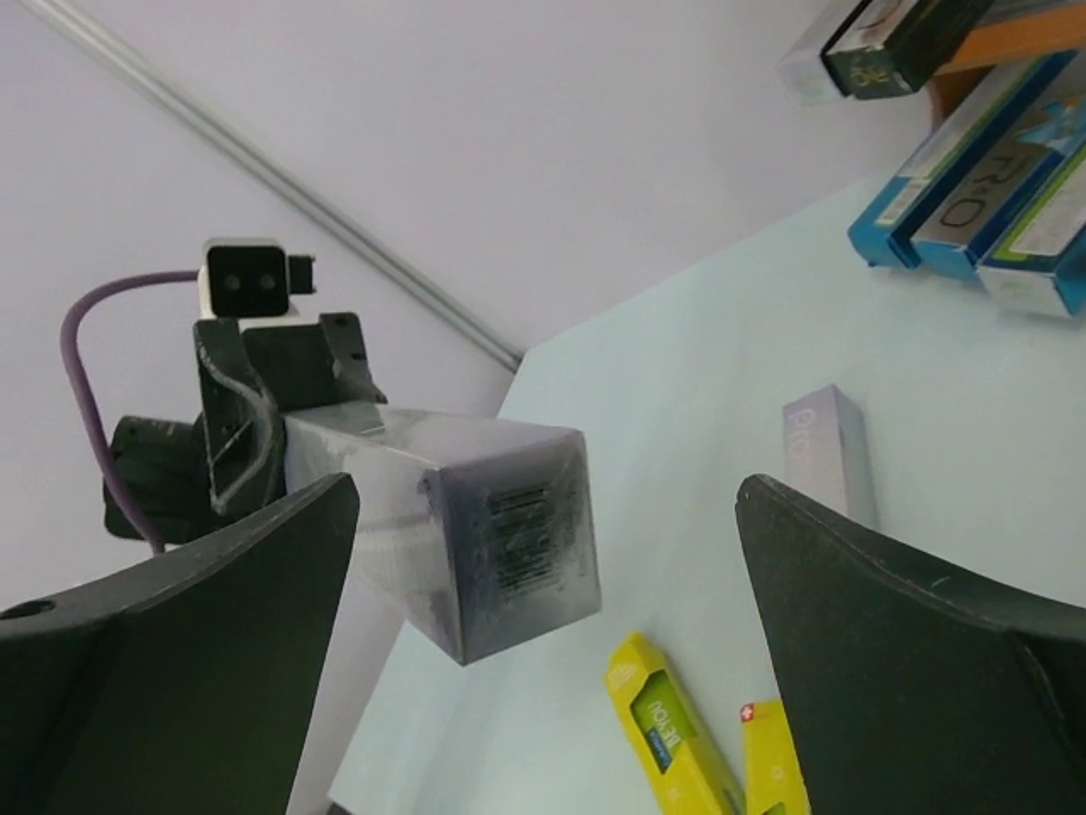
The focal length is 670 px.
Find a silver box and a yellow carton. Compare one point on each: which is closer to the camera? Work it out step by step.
Silver box: pixel (827, 462), depth ≈ 44.6 cm
Yellow carton: pixel (691, 780), depth ≈ 39.3 cm
Compare the depths: 39.3 < 44.6
Closer to the camera: yellow carton
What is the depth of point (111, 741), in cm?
6.7
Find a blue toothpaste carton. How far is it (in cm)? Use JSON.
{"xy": [937, 168], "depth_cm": 47.8}
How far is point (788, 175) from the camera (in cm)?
69.2
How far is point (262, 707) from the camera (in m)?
0.101
